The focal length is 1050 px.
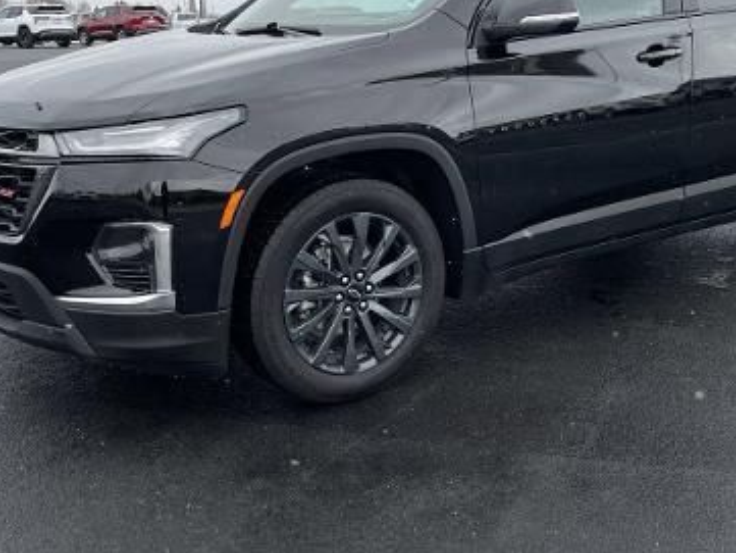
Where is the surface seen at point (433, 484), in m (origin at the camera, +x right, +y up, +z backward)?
(0.20, -0.64, -3.27)

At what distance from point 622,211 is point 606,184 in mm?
172

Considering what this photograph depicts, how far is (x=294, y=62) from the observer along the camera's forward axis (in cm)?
356

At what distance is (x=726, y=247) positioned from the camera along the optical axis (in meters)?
6.05

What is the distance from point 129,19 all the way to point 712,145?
127ft

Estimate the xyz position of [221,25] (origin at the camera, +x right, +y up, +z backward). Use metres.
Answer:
(-0.67, 1.15, -4.77)

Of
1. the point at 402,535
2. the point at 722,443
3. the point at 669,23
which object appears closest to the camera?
the point at 402,535

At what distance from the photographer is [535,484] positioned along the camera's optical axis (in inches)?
128

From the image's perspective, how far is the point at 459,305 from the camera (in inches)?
202

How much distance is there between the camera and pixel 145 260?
3376 mm

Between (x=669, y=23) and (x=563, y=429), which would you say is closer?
(x=563, y=429)

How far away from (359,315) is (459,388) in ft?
1.72

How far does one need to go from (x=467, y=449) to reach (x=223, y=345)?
89 centimetres

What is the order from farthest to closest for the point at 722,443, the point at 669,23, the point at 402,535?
the point at 669,23
the point at 722,443
the point at 402,535

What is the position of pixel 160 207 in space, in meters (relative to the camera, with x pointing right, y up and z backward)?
(-0.66, 0.22, -3.32)

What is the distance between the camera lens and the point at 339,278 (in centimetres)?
374

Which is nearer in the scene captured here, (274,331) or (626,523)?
(626,523)

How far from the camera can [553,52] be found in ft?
13.3

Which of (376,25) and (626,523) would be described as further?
(376,25)

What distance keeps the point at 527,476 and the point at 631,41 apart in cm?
193

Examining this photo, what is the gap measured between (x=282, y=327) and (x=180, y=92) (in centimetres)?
86

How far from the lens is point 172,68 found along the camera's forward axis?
3.60 meters

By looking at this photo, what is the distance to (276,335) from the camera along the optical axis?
3616 mm
